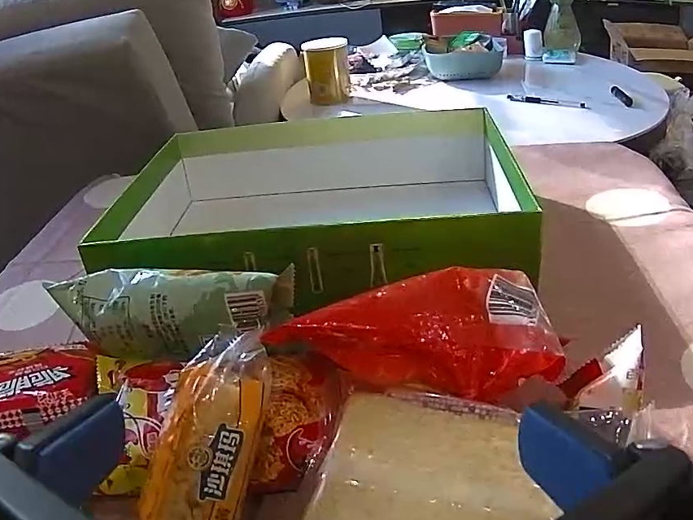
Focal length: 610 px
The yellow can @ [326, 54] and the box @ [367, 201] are 644 millimetres apart.
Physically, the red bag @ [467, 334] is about 114 millimetres in length.
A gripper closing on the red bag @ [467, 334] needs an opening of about 46 millimetres.
